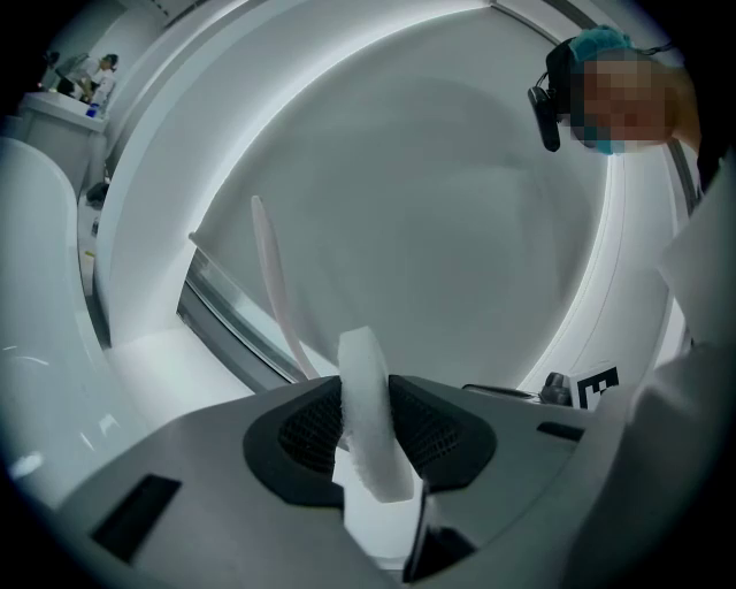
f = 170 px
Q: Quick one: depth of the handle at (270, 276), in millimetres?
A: 268mm
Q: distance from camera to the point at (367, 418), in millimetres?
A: 86mm
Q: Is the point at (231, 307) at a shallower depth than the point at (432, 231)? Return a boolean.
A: false
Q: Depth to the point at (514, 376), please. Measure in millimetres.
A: 279mm
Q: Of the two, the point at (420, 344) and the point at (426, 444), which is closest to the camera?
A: the point at (426, 444)
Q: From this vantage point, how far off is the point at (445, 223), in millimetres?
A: 257mm
